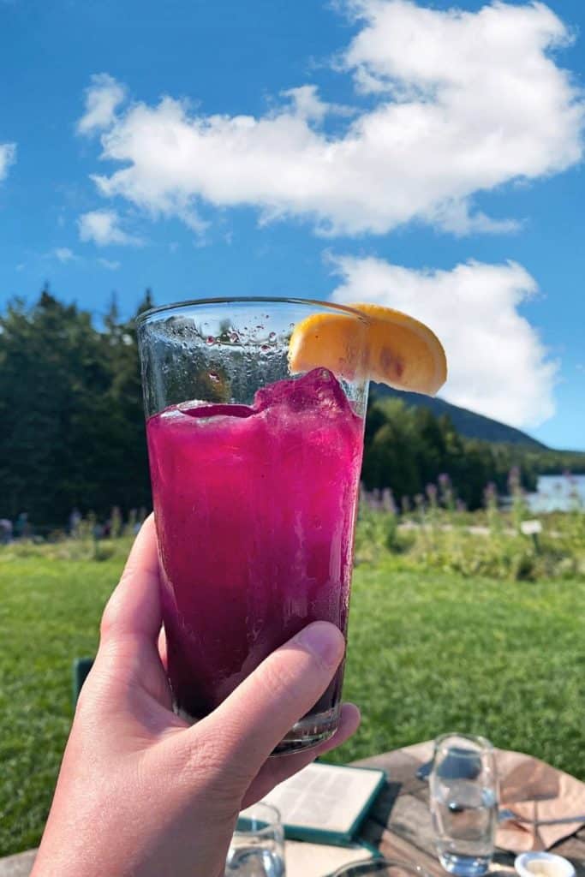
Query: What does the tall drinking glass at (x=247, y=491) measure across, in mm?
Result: about 71 mm
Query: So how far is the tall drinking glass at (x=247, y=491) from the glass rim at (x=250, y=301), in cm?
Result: about 7 cm
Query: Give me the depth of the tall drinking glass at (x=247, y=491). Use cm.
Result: about 42 cm
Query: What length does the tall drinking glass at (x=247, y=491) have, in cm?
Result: about 16 cm
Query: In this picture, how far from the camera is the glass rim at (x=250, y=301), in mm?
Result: about 424 mm
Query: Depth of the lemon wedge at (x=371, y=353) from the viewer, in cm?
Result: about 47 cm
